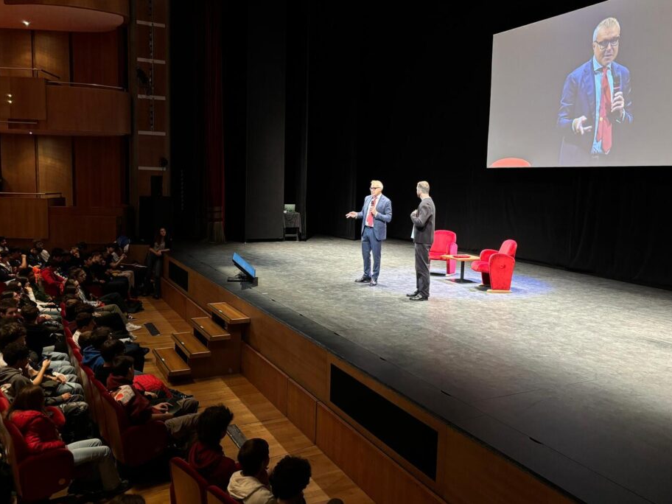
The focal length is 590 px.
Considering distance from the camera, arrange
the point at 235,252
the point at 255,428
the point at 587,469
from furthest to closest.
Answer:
the point at 235,252
the point at 255,428
the point at 587,469

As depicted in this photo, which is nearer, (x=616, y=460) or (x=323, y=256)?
(x=616, y=460)

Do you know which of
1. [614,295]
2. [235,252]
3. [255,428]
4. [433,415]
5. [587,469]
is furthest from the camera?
[235,252]

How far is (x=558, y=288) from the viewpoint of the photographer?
22.9ft

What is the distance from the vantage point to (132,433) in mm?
3333

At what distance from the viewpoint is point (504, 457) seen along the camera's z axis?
8.33ft

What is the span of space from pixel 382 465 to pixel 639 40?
6.26m

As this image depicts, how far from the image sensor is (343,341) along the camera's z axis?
14.1ft

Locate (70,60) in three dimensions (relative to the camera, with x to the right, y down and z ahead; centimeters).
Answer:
(-603, -434, 1334)

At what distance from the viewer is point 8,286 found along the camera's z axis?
611 centimetres

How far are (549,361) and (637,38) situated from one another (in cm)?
496

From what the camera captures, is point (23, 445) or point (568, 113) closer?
point (23, 445)

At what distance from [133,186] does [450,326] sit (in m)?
9.81

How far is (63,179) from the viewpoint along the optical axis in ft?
44.7

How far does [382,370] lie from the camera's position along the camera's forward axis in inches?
144

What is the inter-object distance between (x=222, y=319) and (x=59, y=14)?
937cm

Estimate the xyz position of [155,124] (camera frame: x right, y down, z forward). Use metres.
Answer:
(-3.78, -2.67, 12.33)

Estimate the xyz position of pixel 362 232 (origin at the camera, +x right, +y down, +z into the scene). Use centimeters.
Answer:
(32, -23, 694)

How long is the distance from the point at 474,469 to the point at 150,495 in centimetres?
193

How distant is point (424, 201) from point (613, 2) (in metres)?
3.84

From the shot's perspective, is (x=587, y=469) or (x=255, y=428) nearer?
(x=587, y=469)

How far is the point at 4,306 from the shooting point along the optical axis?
4.67m

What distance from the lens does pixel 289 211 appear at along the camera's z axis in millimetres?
11397
